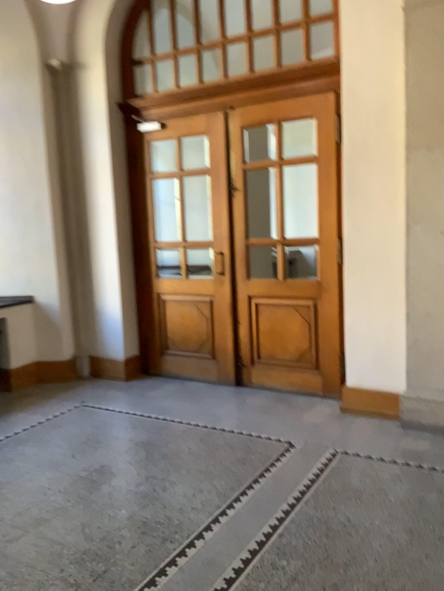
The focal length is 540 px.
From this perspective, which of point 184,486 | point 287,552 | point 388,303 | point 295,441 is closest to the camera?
point 287,552

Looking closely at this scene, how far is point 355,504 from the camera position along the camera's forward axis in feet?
9.75

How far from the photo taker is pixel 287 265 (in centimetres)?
491

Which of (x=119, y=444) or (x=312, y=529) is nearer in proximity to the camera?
(x=312, y=529)

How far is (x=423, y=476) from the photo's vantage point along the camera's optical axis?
128 inches

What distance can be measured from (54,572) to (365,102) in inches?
143

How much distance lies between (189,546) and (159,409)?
1986 mm

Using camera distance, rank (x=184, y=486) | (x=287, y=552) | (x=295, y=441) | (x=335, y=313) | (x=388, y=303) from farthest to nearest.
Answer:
1. (x=335, y=313)
2. (x=388, y=303)
3. (x=295, y=441)
4. (x=184, y=486)
5. (x=287, y=552)

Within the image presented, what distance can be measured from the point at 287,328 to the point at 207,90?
2331mm

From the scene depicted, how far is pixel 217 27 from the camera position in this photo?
193 inches

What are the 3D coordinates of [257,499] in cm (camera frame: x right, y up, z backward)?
(20, -116, -309)

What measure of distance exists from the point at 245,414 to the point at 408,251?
1.82 m

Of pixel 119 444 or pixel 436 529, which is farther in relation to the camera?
pixel 119 444

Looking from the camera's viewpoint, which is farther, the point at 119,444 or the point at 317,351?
the point at 317,351

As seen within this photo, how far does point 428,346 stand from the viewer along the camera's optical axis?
13.0ft

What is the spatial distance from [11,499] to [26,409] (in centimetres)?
159

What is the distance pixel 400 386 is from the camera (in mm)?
4163

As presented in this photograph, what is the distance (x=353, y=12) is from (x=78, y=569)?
4.05 m

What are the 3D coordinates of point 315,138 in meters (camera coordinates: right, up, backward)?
(0.78, 1.33, -4.49)

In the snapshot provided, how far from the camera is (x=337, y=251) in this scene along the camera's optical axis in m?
4.48

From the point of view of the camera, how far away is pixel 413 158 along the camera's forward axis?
12.6ft

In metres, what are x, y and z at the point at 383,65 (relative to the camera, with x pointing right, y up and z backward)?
(1.19, 1.70, -3.92)

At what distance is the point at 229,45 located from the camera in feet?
15.9
